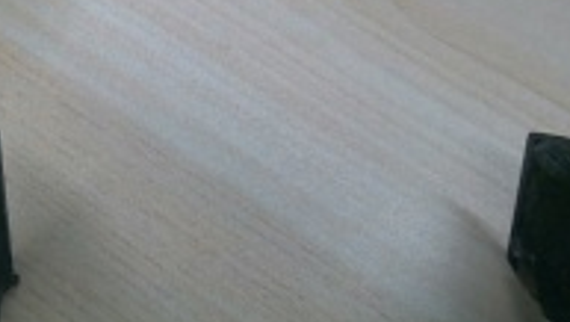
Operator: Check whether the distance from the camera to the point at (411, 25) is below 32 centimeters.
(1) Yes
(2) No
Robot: (1) Yes
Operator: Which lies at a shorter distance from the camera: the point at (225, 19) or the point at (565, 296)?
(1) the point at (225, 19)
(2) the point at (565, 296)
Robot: (2) the point at (565, 296)
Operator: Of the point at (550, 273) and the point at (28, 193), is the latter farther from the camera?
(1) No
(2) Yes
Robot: (2) Yes
